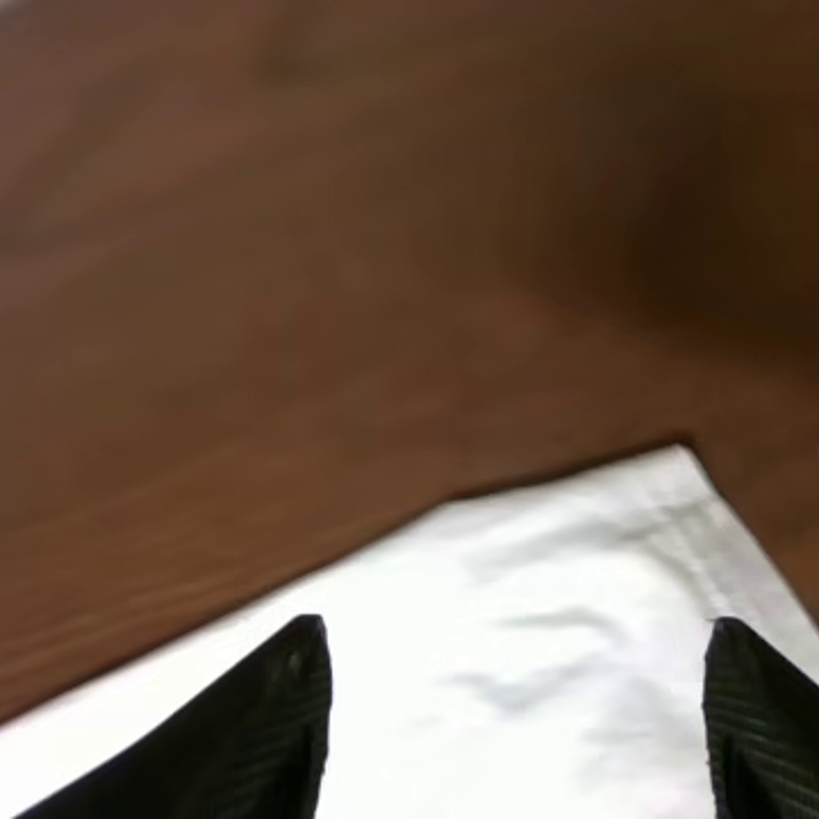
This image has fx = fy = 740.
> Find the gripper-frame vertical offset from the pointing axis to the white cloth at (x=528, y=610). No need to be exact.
Down by 8 cm
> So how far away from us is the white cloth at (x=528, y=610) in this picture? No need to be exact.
Approximately 23 cm
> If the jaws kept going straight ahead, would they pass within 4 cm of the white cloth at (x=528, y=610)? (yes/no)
No
